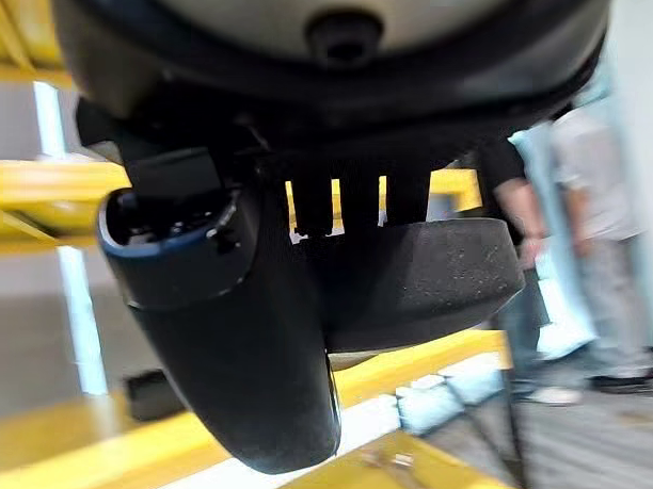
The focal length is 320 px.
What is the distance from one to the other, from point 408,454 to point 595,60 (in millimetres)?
1095

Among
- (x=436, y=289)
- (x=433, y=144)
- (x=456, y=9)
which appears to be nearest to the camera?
(x=456, y=9)

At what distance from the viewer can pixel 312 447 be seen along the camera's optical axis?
0.300 feet

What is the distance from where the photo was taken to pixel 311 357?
79 mm

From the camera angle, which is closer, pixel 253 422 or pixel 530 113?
pixel 530 113

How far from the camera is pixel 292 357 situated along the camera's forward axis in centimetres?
7.5

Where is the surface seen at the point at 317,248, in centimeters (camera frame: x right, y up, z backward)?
(-0.3, -0.1, -9.1)

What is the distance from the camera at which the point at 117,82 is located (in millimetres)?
50

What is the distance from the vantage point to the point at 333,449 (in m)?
0.101

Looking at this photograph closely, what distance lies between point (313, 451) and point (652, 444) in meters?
1.593

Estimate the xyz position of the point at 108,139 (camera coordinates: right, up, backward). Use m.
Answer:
(-0.040, 0.019, -0.059)

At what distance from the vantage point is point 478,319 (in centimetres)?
9.4

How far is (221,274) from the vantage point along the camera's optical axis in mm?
61

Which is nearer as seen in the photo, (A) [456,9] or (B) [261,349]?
(A) [456,9]

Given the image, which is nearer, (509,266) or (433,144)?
(433,144)

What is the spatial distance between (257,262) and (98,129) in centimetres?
3.7

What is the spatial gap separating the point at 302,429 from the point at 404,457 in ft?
3.341

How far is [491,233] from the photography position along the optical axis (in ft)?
0.328

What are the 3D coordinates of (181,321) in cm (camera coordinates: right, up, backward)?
(-2.9, -1.5, -6.4)

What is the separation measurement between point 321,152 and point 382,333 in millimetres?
51

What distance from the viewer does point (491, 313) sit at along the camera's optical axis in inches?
3.72

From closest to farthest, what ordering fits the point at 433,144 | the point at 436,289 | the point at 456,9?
the point at 456,9, the point at 433,144, the point at 436,289
